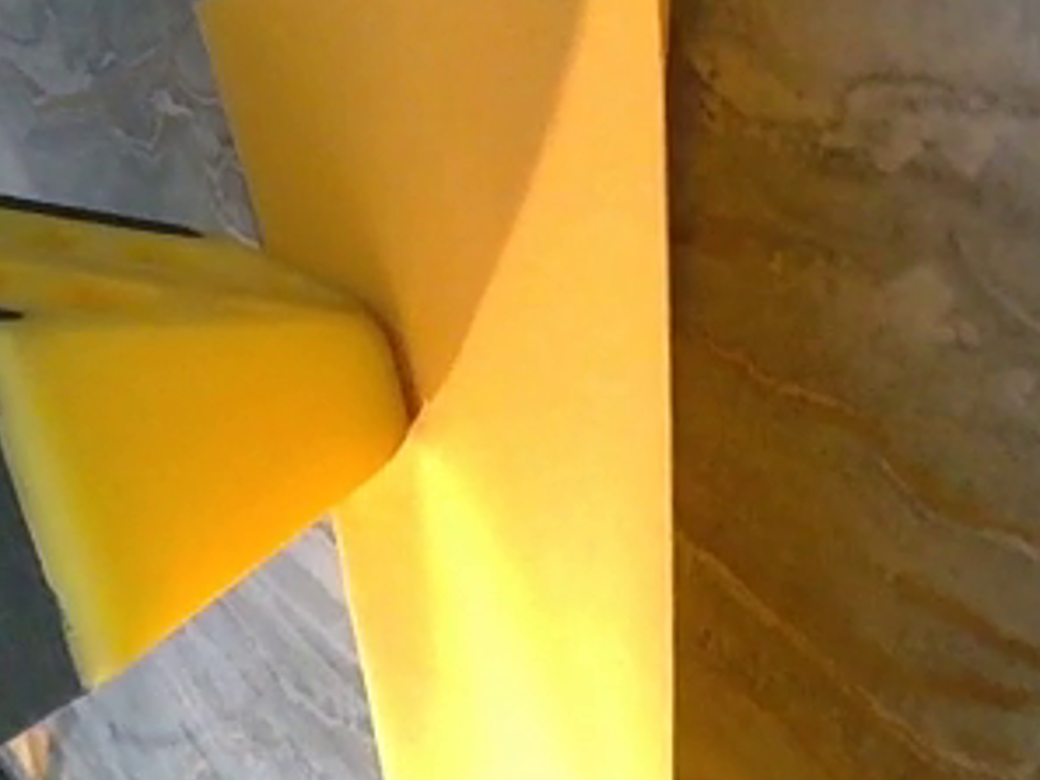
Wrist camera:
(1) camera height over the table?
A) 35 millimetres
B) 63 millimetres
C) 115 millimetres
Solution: B)
